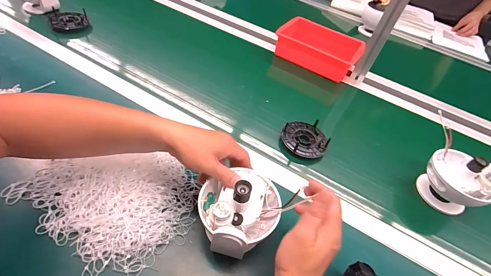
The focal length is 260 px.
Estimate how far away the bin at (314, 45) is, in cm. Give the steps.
Edge pixels: (275, 32), (354, 63)
True span ≈ 26.9 cm
Span in the image = √((354 - 275)² + (63 - 32)²) = 85 px
Depth = focal length · true span / span in the image = 260 · 26.9 / 85 = 82.3 cm
